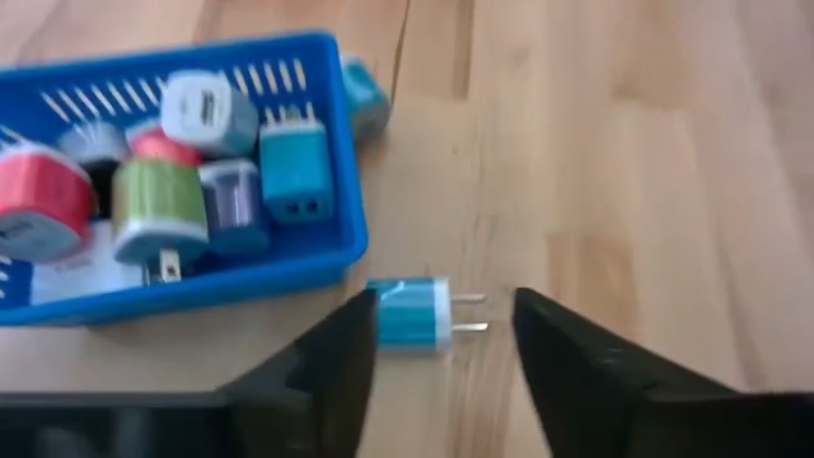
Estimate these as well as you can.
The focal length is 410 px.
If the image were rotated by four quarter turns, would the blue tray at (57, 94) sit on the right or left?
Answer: Left.
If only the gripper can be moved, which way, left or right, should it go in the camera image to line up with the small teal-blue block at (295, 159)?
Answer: Left.
